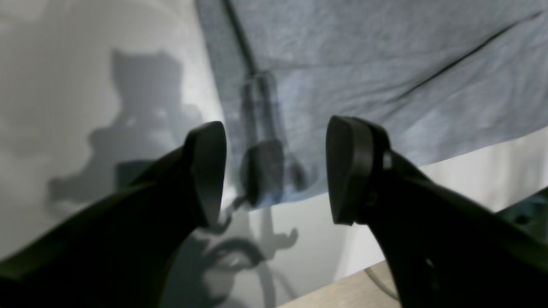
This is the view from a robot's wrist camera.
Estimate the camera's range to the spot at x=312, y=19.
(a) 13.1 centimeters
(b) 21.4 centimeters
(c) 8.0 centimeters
(b) 21.4 centimeters
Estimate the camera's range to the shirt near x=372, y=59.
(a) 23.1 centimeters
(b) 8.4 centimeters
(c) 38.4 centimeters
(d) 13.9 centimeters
(a) 23.1 centimeters
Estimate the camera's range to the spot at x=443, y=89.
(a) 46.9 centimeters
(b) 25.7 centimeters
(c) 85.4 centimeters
(b) 25.7 centimeters
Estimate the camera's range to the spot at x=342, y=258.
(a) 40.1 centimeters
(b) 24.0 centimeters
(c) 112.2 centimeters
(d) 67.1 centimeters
(b) 24.0 centimeters
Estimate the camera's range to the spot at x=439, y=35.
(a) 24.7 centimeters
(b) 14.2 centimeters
(a) 24.7 centimeters
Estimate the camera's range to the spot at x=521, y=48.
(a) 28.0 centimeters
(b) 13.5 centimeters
(a) 28.0 centimeters
